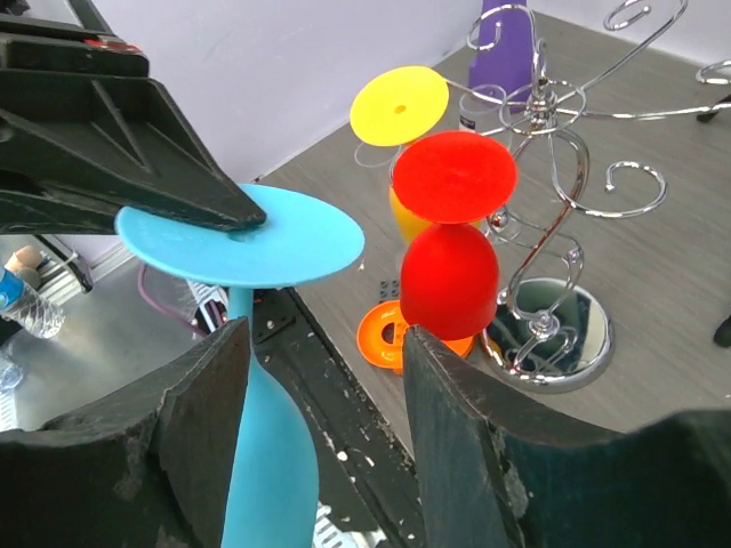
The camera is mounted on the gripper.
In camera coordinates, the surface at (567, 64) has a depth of 87.5 cm.
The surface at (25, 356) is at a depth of 81.8 cm.
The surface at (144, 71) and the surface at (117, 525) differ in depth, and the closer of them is the surface at (117, 525).
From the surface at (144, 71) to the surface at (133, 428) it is 15.9 cm.
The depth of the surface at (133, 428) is 6.7 cm.
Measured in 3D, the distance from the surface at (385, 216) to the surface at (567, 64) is 42.8 cm.
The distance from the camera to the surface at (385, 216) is 78.1 cm.
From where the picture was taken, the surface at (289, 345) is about 68.4 cm away.
